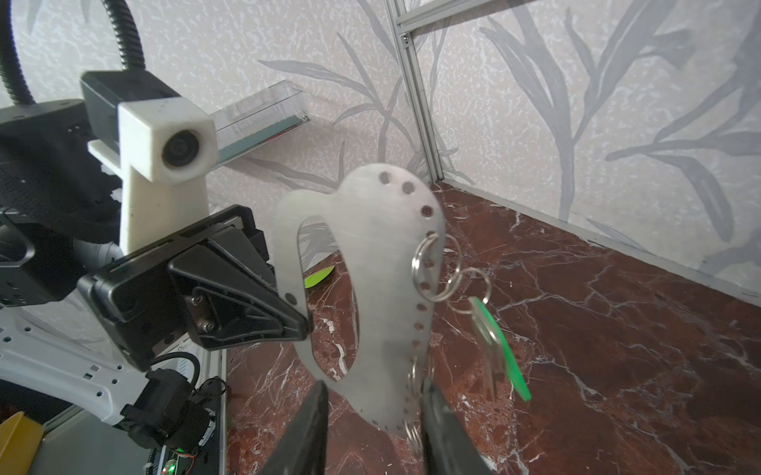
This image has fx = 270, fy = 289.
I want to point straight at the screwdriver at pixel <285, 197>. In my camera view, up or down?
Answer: no screwdriver visible
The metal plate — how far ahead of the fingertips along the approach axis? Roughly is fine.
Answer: 3 cm
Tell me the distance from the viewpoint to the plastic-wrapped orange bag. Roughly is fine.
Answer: no plastic-wrapped orange bag visible
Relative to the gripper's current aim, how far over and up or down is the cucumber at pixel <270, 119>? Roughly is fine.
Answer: not in frame
